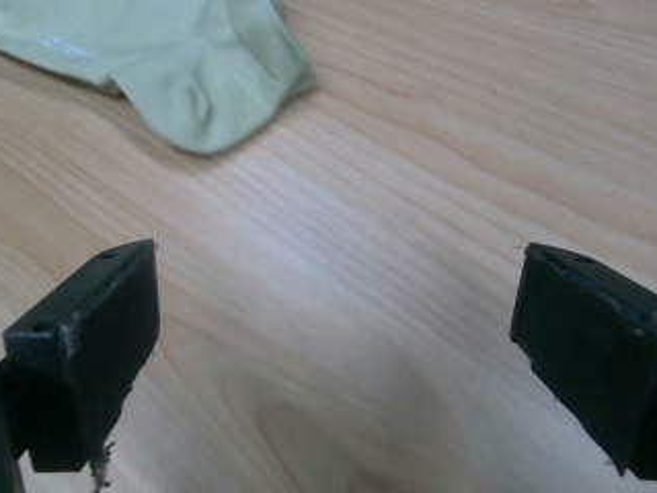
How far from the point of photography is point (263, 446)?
0.12m

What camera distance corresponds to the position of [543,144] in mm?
172

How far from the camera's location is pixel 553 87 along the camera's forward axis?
0.613 feet

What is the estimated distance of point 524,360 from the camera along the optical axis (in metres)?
0.13

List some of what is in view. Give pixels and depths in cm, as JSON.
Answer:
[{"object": "sock", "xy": [167, 50], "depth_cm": 19.0}]

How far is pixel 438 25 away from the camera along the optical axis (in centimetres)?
20.7

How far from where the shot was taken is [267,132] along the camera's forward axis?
0.17 m

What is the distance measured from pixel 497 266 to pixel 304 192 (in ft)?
0.23

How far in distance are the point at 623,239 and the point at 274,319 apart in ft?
0.38

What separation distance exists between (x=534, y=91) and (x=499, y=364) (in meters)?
0.12

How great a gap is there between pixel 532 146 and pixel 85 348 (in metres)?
0.16

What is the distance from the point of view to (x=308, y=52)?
199 millimetres

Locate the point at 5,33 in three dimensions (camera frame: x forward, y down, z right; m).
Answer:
(0.208, -0.107, -0.162)

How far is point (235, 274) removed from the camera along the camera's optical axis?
0.470 feet

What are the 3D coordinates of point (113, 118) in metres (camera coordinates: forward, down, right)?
(0.179, -0.054, -0.090)

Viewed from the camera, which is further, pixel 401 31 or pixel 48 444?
pixel 401 31

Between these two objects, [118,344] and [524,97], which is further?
[524,97]
